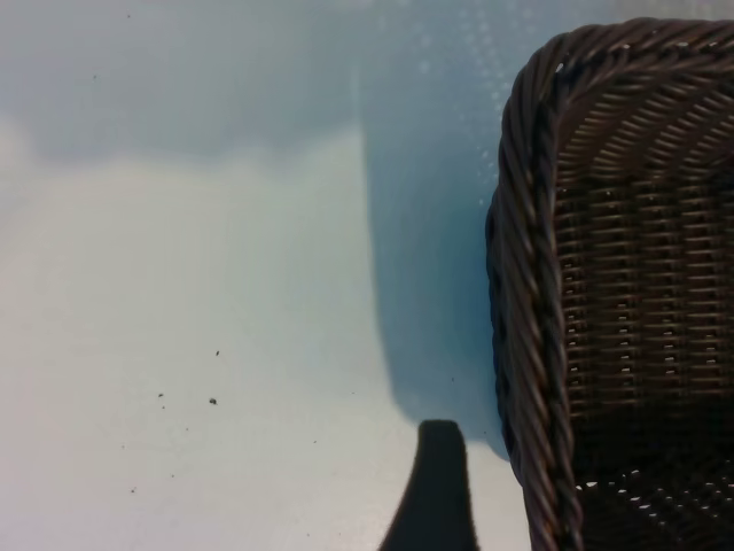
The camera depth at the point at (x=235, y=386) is twenty-eight centimetres.
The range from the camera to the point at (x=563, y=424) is twenty-one centimetres.
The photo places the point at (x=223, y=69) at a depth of twenty-eight centimetres.
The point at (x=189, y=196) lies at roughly twenty-eight centimetres from the camera.
